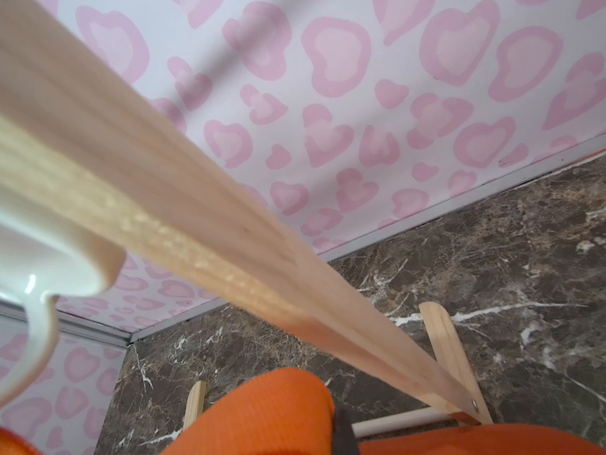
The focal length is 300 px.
Which is the far one, the spot at (x=85, y=309) or the spot at (x=371, y=149)?
A) the spot at (x=371, y=149) B) the spot at (x=85, y=309)
Answer:
B) the spot at (x=85, y=309)
Which is the far one, the spot at (x=420, y=157) or the spot at (x=402, y=106)?
A) the spot at (x=420, y=157) B) the spot at (x=402, y=106)
Answer:
A) the spot at (x=420, y=157)
the camera and the spot at (x=398, y=146) less than 20 centimeters apart?
A) Yes B) No
Answer:
B) No
The spot at (x=477, y=148) is how far from the camera?
A) 37.2 centimeters B) 52.8 centimeters
Answer:
A) 37.2 centimeters
Could you estimate how far the spot at (x=421, y=334) is from the camera?
A) 15.4 centimeters B) 35.1 centimeters C) 23.3 centimeters D) 52.9 centimeters
Answer:
B) 35.1 centimeters
